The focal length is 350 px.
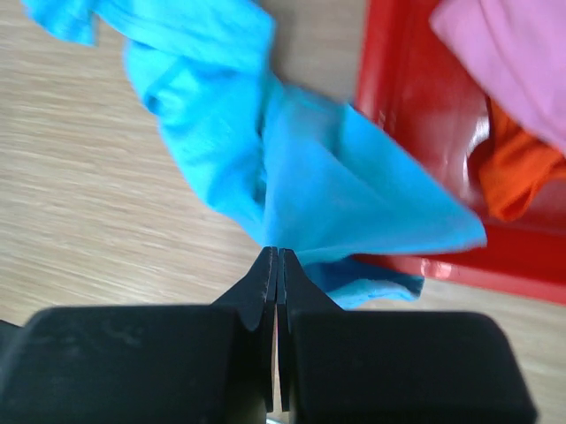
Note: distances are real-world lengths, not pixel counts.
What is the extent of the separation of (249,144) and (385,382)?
10.07 inches

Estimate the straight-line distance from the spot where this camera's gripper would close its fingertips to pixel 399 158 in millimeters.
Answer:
102

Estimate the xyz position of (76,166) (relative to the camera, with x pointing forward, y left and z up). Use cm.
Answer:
(38.8, 23.5, 5.1)

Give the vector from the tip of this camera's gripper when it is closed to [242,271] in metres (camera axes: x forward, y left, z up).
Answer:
(0.212, 0.041, -0.045)

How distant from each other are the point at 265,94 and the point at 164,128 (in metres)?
0.092

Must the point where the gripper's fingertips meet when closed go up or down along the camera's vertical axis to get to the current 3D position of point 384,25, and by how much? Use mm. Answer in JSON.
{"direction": "up", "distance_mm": 118}

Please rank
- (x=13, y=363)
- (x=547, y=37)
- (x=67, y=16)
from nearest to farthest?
(x=13, y=363) → (x=547, y=37) → (x=67, y=16)

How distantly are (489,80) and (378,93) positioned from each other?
3.41 inches

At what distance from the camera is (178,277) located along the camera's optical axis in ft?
1.287

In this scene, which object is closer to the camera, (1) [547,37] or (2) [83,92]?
(1) [547,37]

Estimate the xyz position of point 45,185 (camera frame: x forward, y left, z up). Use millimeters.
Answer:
(413, 288, 32)

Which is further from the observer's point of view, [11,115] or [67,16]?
[11,115]

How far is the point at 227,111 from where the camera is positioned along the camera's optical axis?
0.877ft

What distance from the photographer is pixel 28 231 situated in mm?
451

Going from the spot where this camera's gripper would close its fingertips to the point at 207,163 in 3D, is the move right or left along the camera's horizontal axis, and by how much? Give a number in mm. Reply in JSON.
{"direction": "left", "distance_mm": 59}

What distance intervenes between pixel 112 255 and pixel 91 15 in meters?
0.256

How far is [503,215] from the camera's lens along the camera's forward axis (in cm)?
22.6

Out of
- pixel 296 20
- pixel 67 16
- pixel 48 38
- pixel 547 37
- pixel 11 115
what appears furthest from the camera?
pixel 11 115

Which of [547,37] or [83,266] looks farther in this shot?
[83,266]

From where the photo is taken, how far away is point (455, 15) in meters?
0.220

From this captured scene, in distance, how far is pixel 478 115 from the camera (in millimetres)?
247

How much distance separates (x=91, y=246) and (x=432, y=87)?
40.7 cm

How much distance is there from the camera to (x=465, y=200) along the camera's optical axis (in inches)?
10.57

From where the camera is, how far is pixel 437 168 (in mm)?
268

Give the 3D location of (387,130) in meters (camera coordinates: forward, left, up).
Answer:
(0.266, -0.080, 0.063)

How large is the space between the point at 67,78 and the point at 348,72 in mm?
289

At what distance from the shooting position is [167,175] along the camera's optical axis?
0.353 metres
